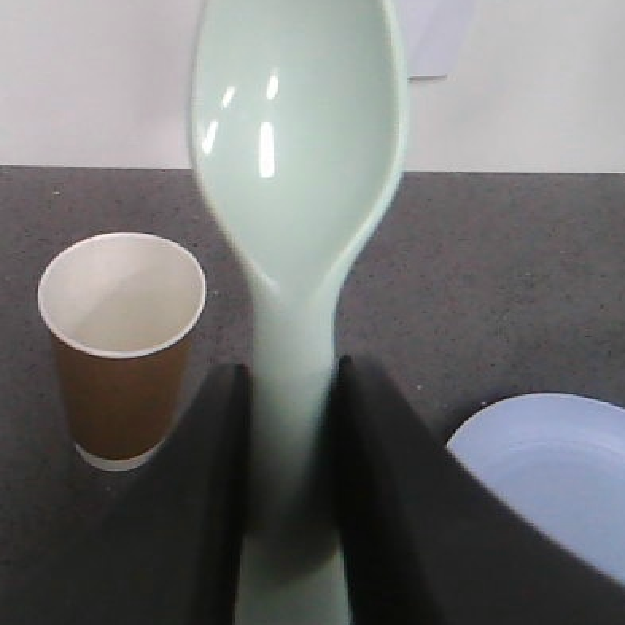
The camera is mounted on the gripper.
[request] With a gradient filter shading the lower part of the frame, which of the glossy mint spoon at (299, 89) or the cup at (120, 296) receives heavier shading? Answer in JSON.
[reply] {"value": "the cup"}
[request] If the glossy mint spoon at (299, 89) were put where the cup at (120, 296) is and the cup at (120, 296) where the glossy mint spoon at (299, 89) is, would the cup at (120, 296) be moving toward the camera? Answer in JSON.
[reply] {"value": "yes"}
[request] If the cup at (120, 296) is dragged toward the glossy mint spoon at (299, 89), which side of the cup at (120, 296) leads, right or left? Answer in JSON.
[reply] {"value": "right"}
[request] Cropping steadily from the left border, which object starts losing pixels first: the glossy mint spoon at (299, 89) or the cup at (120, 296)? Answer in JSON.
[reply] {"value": "the cup"}
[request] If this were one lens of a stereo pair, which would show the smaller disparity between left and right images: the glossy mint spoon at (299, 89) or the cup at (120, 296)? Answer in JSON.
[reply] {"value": "the cup"}
